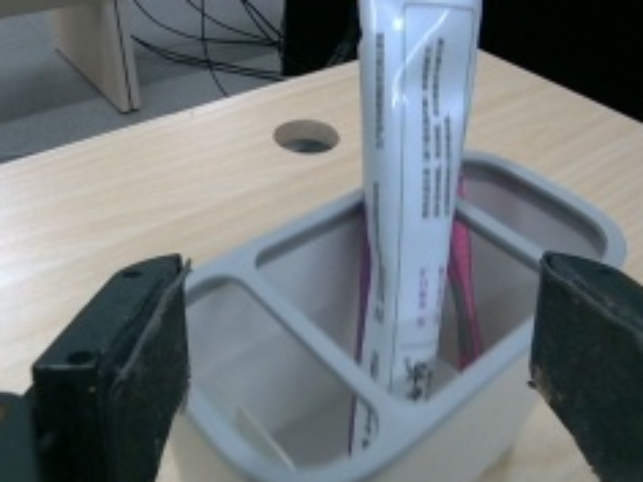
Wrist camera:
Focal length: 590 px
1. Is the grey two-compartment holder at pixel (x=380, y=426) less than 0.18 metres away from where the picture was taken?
yep
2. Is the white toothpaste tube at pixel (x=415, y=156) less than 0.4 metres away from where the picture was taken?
yep
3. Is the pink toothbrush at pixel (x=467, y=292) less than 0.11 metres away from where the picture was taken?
nope
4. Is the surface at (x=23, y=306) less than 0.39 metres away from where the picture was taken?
yep
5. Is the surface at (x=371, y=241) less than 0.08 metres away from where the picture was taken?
nope
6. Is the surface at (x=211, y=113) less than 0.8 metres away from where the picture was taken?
yep
